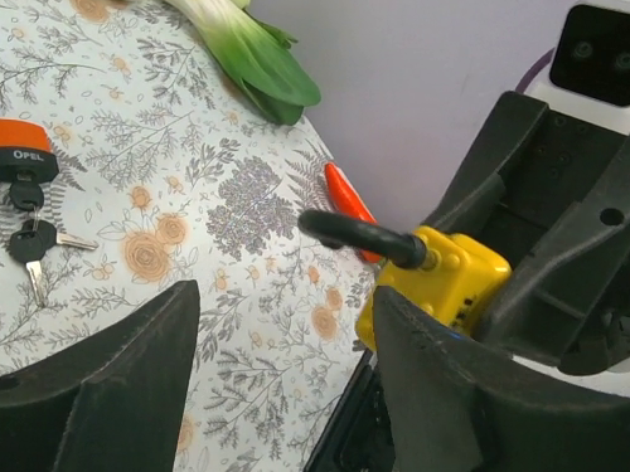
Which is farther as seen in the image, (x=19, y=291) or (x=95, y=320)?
(x=95, y=320)

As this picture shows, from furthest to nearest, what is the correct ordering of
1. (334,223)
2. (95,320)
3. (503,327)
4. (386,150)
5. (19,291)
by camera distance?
(386,150), (95,320), (19,291), (503,327), (334,223)

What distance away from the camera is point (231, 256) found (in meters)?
0.481

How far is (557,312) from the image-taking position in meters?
0.198

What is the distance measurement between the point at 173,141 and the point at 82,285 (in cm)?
18.6

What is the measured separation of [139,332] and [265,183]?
18.79 inches

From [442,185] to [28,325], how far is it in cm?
55.3

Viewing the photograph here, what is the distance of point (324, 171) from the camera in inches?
26.68

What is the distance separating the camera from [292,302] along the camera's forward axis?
52.1cm

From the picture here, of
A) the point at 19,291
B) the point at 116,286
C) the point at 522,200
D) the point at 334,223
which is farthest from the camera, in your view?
the point at 116,286

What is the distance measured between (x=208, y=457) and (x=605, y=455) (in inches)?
14.85

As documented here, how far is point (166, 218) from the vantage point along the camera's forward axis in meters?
0.440

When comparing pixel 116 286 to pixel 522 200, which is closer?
pixel 522 200

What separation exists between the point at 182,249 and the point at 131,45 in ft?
0.739

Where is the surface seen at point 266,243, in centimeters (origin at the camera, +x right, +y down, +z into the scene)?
(-5.2, 0.8, 52.9)

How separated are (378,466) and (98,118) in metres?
0.434

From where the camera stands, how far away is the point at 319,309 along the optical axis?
55.1 centimetres

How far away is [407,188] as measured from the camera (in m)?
0.727

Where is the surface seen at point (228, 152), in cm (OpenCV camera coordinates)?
(-9.5, -9.2, 54.0)

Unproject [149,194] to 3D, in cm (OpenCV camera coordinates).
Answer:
(-14.8, -3.7, 43.5)

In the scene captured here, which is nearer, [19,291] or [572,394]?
[572,394]

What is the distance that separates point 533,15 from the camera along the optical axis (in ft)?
1.893

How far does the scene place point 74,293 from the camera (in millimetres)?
347
